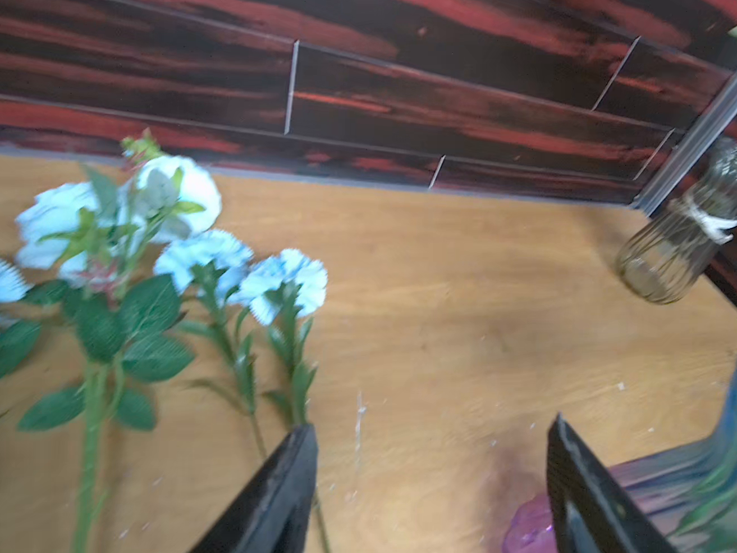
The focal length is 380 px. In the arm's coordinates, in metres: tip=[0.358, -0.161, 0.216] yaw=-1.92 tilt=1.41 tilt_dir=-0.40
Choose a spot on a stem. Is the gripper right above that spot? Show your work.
Stem: at (94, 369)
Where the gripper would land: below the picture
Gap right in the picture ≈ -0.158 m
Gap up in the picture ≈ 0.092 m
Picture right, in the arm's axes = (cos(yaw), sin(yaw)) = (cos(-1.92), sin(-1.92)) = (-0.342, -0.940)
Picture up, in the arm's axes = (-sin(yaw), cos(yaw)) = (0.940, -0.342)
Move = gap right × picture right + gap up × picture up = -0.158 × (-0.342, -0.940) + 0.092 × (0.940, -0.342) = (0.141, 0.117) m
Goal = tip + move = (0.358, -0.161) + (0.141, 0.117) = (0.499, -0.044) m
Distance to move = √(0.141² + 0.117²) = 0.183 m
Lined up (within 0.02 m)? 0.183 ≥ 0.02, so no
